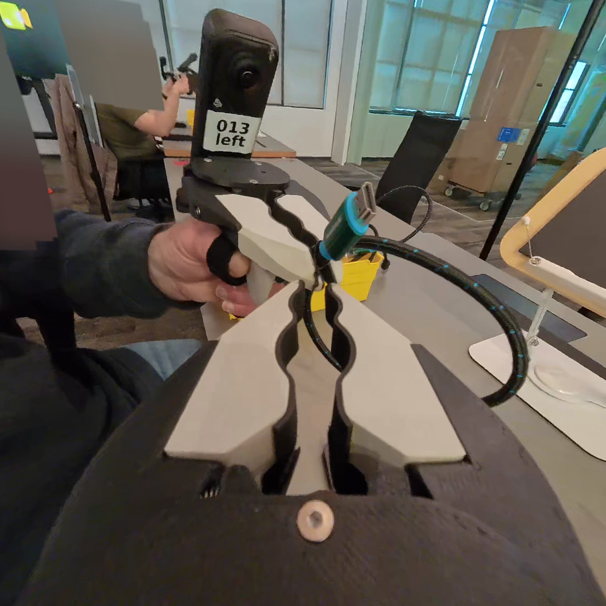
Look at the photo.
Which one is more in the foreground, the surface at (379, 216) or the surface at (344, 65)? surface at (379, 216)
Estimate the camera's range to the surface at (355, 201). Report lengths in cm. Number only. 12.3
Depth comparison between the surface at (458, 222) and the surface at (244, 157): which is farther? surface at (458, 222)
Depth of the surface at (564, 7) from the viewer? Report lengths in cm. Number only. 395.6
